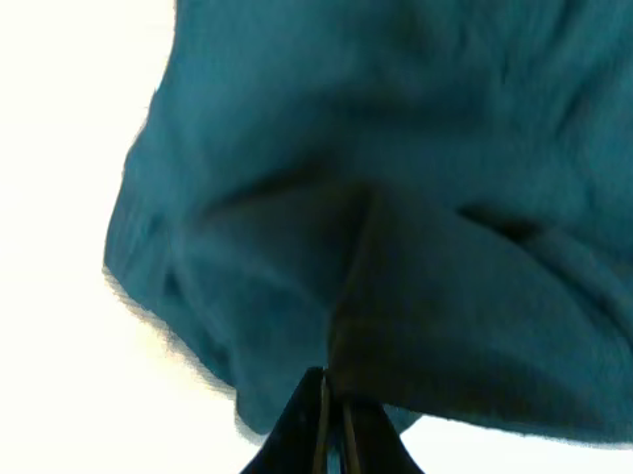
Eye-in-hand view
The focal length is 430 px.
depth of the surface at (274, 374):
187mm
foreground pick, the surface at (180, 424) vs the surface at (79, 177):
The surface at (79, 177)
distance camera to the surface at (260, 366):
188mm
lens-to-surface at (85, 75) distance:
204mm
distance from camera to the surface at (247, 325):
189mm
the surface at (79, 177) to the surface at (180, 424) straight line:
151mm
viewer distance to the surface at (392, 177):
178mm
